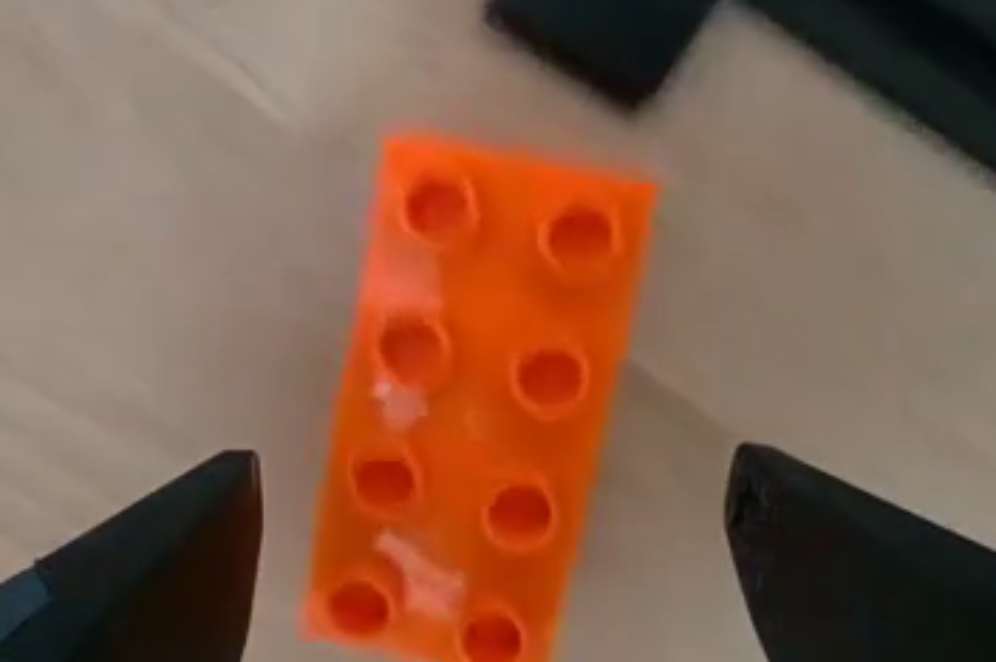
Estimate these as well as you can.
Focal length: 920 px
To center the orange block at <482, 411> on the tool axis, the gripper moves 0.0 inches left and 0.4 inches up.
Looking down the gripper's axis, the fingertips are behind the orange block at <482, 411> by 0.3 inches.
